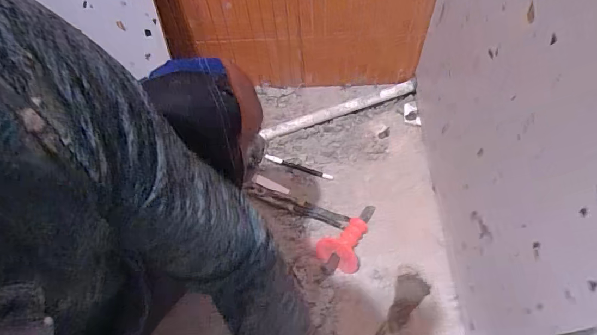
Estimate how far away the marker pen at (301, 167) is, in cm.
80.8
